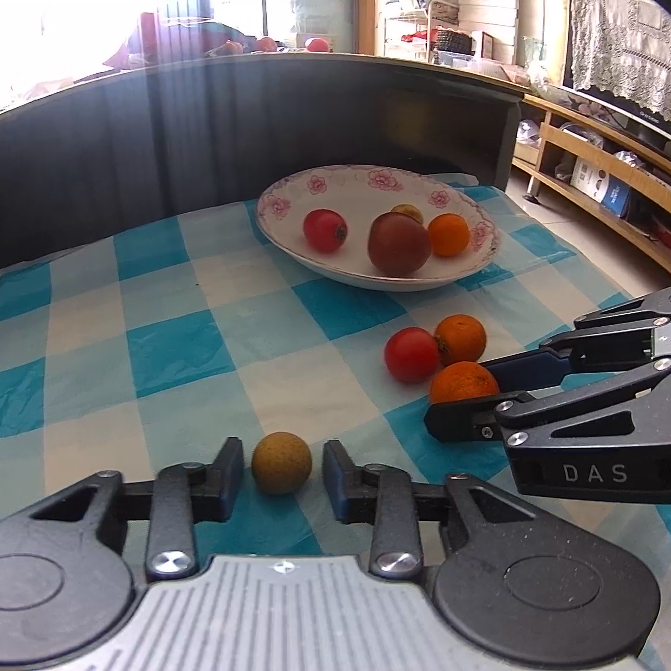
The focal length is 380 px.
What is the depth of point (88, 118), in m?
0.209
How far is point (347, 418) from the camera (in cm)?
17.7
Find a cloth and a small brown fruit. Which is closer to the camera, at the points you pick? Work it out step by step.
Cloth: at (177, 356), depth ≈ 20.5 cm
Small brown fruit: at (281, 463), depth ≈ 14.1 cm
Compare the depths: 14.1 < 20.5
Closer: small brown fruit
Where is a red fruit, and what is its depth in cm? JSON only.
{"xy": [412, 355], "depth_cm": 17.9}
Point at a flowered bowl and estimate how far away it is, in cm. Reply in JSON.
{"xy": [280, 204], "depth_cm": 27.9}
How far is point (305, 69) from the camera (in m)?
0.235
